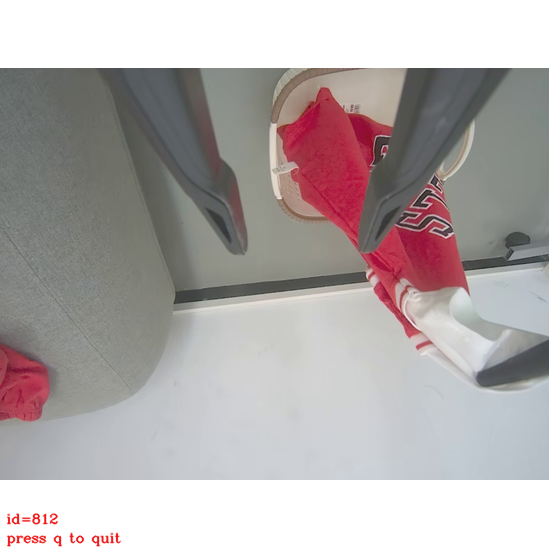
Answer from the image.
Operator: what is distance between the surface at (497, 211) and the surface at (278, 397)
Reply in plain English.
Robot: I'd say 29.8in.
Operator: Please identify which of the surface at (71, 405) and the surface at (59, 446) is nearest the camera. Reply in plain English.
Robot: The surface at (71, 405), by the look of it.
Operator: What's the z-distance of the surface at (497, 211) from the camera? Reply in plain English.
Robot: 28.4in, roughly.
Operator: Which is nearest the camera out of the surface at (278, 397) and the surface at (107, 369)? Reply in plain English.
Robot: The surface at (107, 369), it seems.
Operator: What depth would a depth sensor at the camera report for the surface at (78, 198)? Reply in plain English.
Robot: Estimated at 11.0in.
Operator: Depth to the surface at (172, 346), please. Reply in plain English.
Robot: Maybe 26.1in.
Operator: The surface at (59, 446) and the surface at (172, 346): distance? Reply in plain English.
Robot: Close to 10.0in.
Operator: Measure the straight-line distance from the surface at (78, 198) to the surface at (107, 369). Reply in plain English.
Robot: Around 9.6in.
